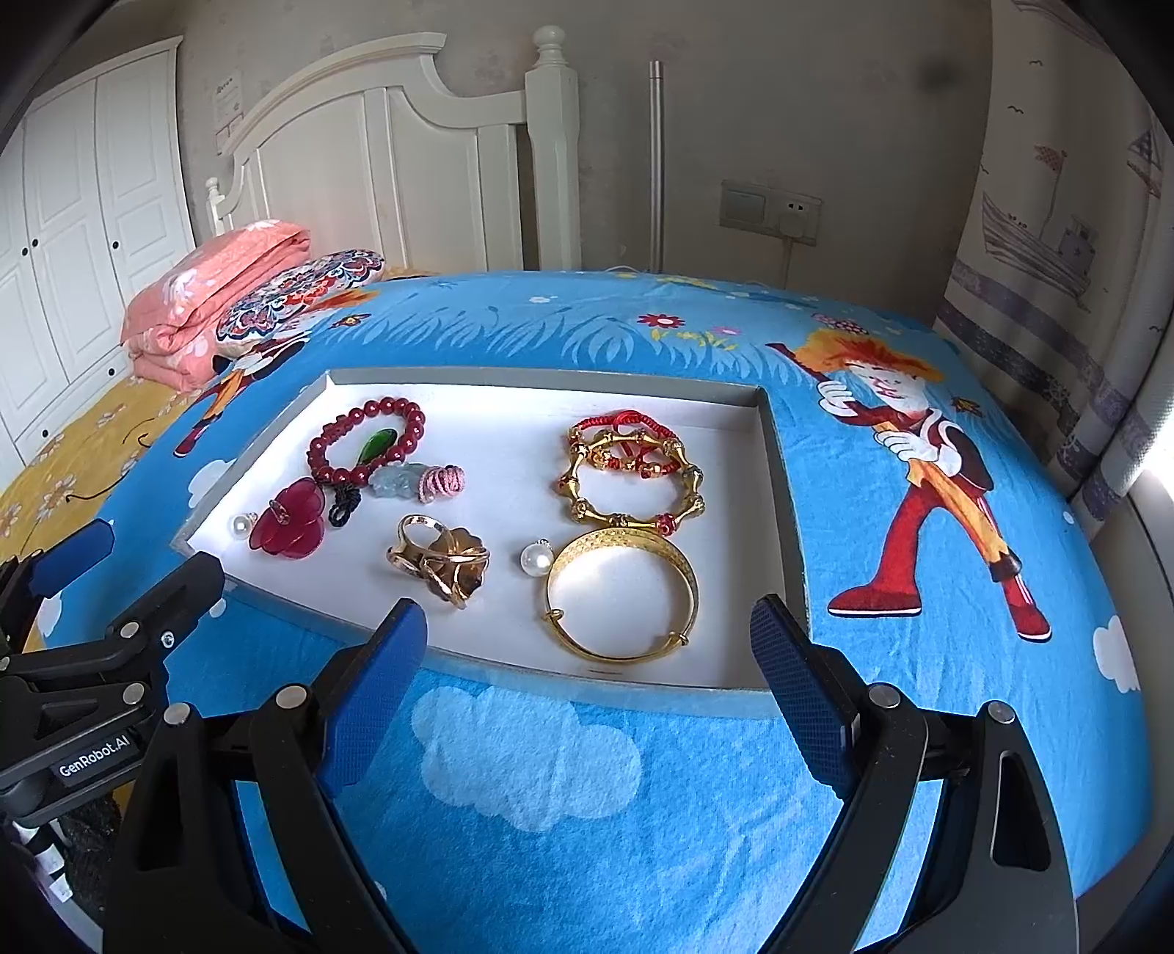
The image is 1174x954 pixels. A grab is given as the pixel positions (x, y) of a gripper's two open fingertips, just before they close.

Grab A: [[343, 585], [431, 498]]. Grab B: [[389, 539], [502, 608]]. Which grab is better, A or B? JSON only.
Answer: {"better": "B", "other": "misses"}

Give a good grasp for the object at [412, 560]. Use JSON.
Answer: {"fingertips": [[405, 614], [477, 525]]}

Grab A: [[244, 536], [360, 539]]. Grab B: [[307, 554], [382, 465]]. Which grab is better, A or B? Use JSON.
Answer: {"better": "A", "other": "finger_hits_object"}

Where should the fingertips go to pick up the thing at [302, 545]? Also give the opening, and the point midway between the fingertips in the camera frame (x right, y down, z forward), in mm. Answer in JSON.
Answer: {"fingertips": [[257, 580], [338, 490]], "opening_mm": 70, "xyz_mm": [-154, 26, 202]}

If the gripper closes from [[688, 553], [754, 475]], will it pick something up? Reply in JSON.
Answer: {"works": false, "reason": "slips"}

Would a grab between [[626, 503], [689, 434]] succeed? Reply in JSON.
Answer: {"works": true}

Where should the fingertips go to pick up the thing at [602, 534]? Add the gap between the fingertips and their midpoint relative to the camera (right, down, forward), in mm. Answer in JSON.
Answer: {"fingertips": [[616, 583], [638, 492]], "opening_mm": 54, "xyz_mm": [17, 22, 199]}

